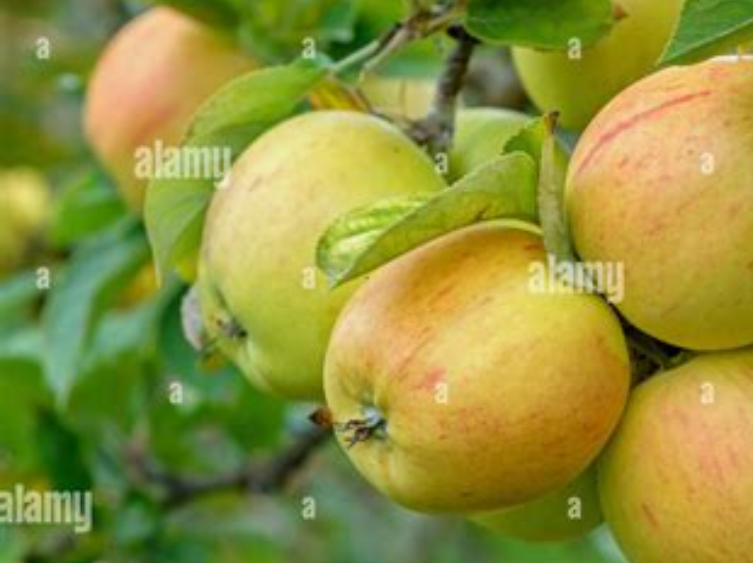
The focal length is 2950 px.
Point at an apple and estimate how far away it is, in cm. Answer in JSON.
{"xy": [474, 374], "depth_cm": 70.4}
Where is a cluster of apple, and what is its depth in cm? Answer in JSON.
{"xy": [562, 357], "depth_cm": 70.4}
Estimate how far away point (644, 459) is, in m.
0.720
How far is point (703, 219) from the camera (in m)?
0.704
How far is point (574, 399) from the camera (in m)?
0.704
